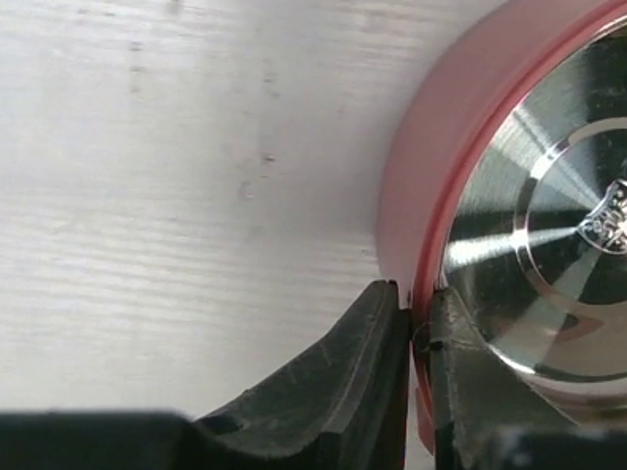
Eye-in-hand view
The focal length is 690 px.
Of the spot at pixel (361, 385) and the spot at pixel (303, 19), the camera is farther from the spot at pixel (303, 19).
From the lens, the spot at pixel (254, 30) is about 18.3 centimeters away.
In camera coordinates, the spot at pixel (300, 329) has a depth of 21.0 centimeters.
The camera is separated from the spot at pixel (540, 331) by 19.7 centimeters.
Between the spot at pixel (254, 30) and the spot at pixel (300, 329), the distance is 8.6 centimeters.
